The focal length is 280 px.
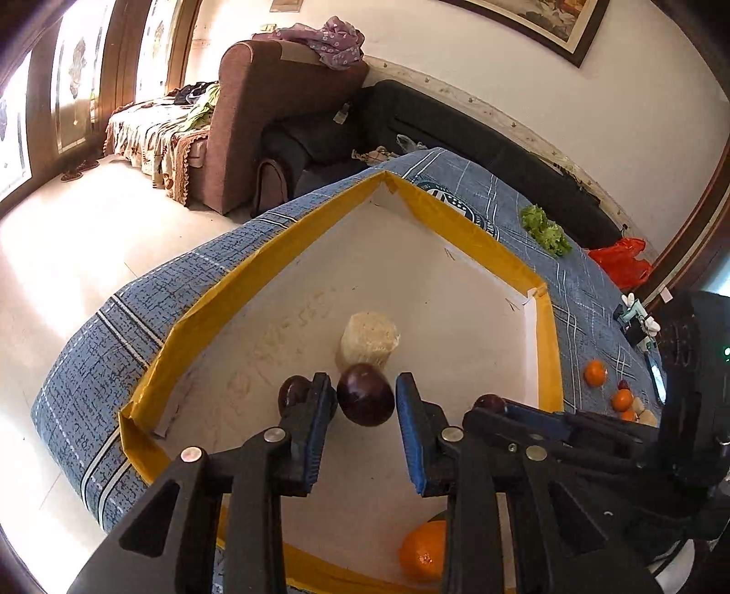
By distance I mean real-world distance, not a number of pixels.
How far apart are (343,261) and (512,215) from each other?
441 millimetres

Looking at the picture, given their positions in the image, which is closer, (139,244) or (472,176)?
(472,176)

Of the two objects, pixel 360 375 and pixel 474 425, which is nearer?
pixel 360 375

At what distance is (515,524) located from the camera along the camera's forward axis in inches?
1.88

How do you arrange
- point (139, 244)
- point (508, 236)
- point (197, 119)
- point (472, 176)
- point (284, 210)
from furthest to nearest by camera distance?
point (197, 119), point (139, 244), point (472, 176), point (508, 236), point (284, 210)

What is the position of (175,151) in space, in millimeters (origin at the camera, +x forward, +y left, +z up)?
(1072, 982, 767)

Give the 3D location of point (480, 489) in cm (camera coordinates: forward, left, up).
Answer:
(5.2, -2.8, -4.7)

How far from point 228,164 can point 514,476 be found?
4.545 ft

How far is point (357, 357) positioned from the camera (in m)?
0.149

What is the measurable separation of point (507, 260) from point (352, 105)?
1528mm

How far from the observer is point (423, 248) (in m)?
0.283

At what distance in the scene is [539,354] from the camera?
0.734 ft

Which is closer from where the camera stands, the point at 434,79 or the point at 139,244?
the point at 139,244

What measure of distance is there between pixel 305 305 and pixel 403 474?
0.122 meters

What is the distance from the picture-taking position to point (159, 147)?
1.108 meters

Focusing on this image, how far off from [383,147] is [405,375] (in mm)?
1492

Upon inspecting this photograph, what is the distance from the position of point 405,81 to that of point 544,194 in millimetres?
1083

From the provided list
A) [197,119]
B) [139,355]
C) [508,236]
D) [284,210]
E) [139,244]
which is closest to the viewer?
[139,355]

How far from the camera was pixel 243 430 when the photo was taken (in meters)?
0.119

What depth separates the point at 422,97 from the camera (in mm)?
1267

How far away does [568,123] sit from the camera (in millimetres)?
1084

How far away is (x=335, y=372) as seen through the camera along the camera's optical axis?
0.528 feet

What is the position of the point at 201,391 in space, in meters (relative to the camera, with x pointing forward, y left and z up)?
(0.122, 0.085, -0.048)
